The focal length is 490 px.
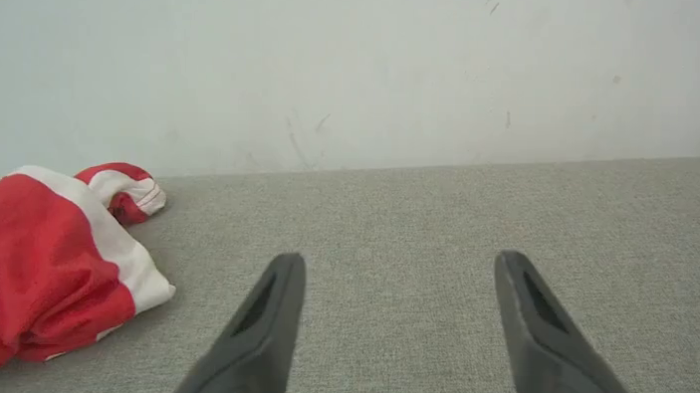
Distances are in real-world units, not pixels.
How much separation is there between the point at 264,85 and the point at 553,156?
1.221 feet

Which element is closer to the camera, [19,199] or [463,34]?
[19,199]

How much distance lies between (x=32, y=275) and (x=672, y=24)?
63.4 cm

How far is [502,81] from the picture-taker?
57.5 cm

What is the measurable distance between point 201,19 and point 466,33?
0.292 meters

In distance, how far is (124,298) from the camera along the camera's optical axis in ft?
0.973

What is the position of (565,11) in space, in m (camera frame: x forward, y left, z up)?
(0.527, -0.238, 0.207)

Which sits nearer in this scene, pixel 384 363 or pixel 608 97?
pixel 384 363

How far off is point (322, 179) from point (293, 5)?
0.676ft

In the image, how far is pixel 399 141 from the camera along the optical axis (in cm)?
62.7

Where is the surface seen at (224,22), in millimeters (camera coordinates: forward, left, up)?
(573, 135, 191)

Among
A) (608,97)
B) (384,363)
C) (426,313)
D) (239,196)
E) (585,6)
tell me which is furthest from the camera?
(608,97)

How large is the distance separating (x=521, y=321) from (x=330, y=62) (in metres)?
0.534

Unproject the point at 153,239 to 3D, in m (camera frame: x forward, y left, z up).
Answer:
(0.402, 0.151, -0.034)

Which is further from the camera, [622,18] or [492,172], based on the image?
[622,18]

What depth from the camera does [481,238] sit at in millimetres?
351

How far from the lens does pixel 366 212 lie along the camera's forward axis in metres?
0.404

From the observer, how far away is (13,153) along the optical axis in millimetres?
685

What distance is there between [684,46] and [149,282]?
0.602 metres

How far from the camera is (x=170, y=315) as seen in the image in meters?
0.318

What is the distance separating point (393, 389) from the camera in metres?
0.248

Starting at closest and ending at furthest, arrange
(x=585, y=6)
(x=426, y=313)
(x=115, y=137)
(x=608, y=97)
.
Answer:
(x=426, y=313) < (x=585, y=6) < (x=608, y=97) < (x=115, y=137)

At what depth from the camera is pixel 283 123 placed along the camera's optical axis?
629 millimetres
